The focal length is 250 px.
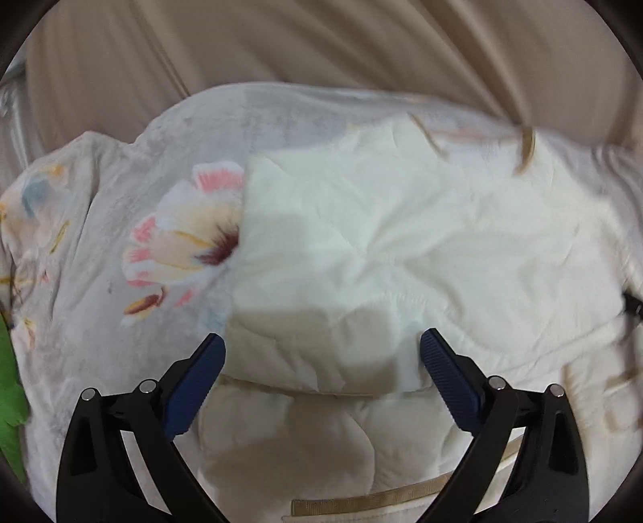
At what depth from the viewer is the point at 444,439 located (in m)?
0.096

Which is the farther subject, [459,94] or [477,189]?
[459,94]

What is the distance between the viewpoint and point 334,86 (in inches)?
13.03

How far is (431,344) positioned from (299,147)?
0.273 m

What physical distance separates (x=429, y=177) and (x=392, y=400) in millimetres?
160

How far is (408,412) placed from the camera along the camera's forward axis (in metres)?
0.110

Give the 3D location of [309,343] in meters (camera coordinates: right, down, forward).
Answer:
(-0.006, 0.043, 0.123)

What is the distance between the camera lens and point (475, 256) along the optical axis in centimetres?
13.3

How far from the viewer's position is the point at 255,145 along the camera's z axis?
286mm

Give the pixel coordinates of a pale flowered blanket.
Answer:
(101, 241)

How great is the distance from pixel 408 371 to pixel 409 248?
0.072m

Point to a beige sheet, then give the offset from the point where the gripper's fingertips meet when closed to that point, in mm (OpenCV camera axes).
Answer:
[322, 48], offset (2, -350, 137)

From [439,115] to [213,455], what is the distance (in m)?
0.481

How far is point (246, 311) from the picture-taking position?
0.135 m

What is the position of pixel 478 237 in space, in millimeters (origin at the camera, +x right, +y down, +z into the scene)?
(105, -16, 140)

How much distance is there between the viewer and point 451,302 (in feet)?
0.401

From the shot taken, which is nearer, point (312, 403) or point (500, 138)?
point (312, 403)

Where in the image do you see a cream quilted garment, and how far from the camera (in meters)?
(402, 241), 0.146 meters

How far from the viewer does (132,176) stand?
273 millimetres

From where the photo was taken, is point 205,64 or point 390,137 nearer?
point 390,137
